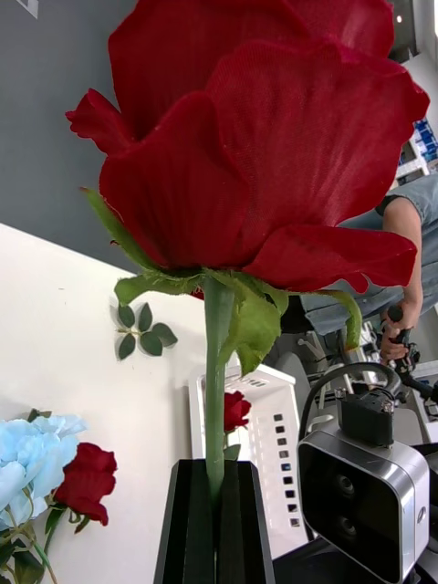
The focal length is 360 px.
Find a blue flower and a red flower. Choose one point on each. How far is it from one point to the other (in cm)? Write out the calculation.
Blue flower: at (29, 461), depth ≈ 29.8 cm
Red flower: at (234, 412), depth ≈ 63.6 cm
Gap in the image plane ≈ 20.3 cm
Depth gap = 63.6 − 29.8 = 33.8 cm
Total distance = √(gap in the image plane² + depth gap²) = √(20.3² + 33.8²) = 39.4 cm
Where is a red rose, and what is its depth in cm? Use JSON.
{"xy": [91, 473], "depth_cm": 37.2}
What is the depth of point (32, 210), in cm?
142.8
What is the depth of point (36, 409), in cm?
41.0
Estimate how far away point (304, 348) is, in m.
3.666
